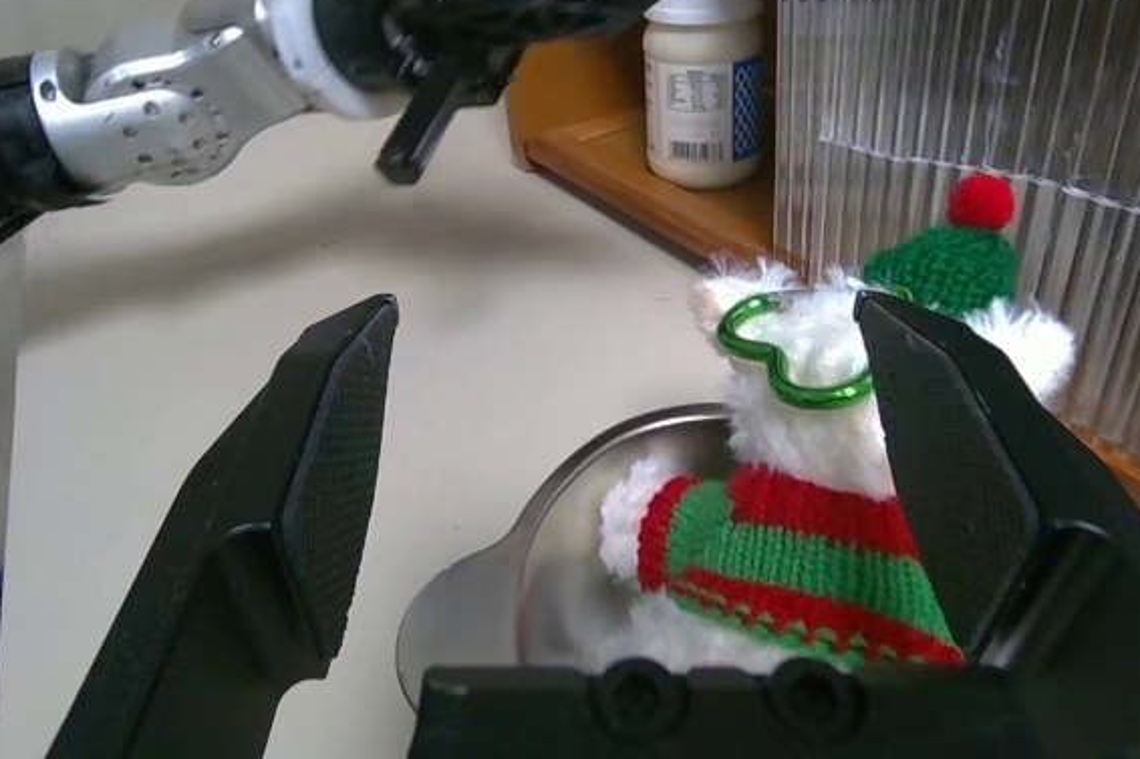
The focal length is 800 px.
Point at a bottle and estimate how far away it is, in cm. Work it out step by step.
Location: (705, 29)
Endpoints: (647, 80), (760, 80)
Apparent size = 760 − 647 = 113 px
Real size ≈ 5.2 cm
Distance from the camera = focal length × real size ÷ apparent size = 800 × 5.2 ÷ 113 = 36.8 cm
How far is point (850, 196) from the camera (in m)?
0.272
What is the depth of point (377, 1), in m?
0.242
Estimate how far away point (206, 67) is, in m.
0.286
